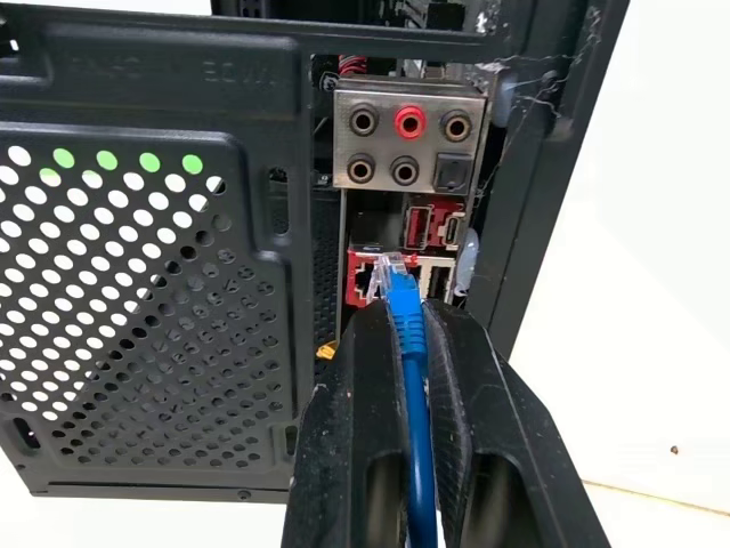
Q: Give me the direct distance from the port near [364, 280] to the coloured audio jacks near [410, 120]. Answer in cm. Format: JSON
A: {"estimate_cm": 4.9}
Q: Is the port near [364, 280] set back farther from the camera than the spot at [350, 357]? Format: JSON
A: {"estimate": true}
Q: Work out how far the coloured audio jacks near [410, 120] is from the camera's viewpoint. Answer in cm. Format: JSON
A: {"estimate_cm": 11.2}
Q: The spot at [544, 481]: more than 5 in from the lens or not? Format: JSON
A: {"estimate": false}
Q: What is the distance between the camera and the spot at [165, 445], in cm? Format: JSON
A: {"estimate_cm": 17.9}
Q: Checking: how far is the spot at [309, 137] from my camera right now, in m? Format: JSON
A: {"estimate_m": 0.112}
